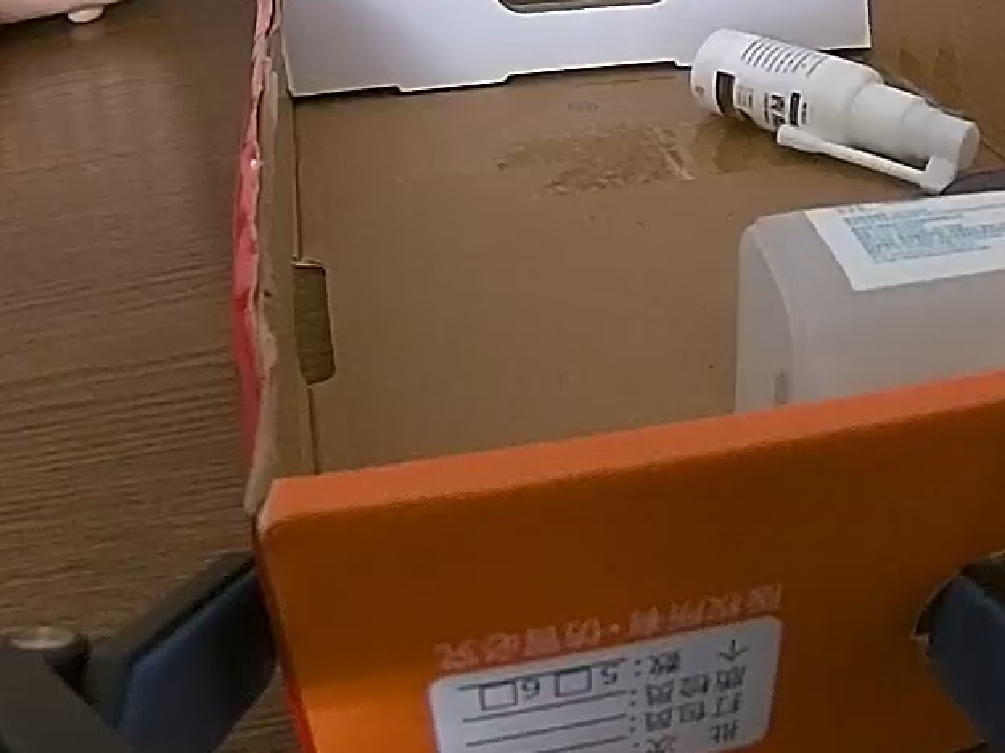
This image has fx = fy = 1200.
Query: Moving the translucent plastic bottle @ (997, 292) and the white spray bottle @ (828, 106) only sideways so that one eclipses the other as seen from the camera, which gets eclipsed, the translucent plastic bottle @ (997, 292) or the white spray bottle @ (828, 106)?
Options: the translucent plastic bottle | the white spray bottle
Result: the white spray bottle
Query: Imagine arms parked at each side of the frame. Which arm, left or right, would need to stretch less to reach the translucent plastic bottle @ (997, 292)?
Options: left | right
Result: right
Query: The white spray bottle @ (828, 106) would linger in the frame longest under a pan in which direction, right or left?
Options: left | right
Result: right
